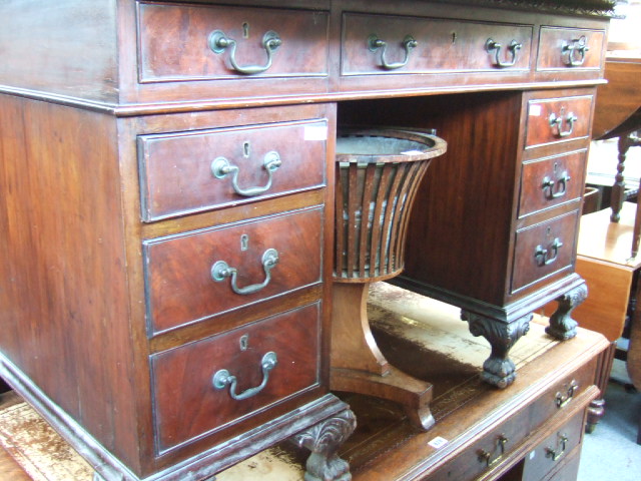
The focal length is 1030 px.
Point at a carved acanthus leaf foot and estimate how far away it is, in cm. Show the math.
Position in the image: (499, 345)
Opposite edges: (494, 319), (504, 387)
Size in the image = √((504 − 494)² + (387 − 319)²) = 69 px
True size ≈ 16.4 cm
Distance = focal length × true size / size in the image = 1030 × 16.4 / 69 = 244.8 cm
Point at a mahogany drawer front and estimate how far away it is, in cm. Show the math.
Position in the image: (431, 46)
Opposite edges: (343, 44), (531, 46)
Size in the image = √((531 − 343)² + (46 − 44)²) = 188 px
True size ≈ 36.7 cm
Distance = focal length × true size / size in the image = 1030 × 36.7 / 188 = 201.1 cm
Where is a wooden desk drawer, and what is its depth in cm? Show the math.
Position in the image: (228, 166)
Opposite edges: (140, 182), (325, 148)
Size in the image = √((325 − 140)² + (182 − 148)²) = 188 px
True size ≈ 30.9 cm
Distance = focal length × true size / size in the image = 1030 × 30.9 / 188 = 169.3 cm
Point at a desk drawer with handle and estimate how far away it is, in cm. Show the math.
Position in the image: (229, 267)
Opposite edges: (147, 293), (322, 236)
Size in the image = √((322 − 147)² + (293 − 236)²) = 184 px
True size ≈ 31.1 cm
Distance = focal length × true size / size in the image = 1030 × 31.1 / 184 = 174.1 cm
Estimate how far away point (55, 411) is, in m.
1.944
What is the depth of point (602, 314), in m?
3.221
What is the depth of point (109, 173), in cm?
162.7
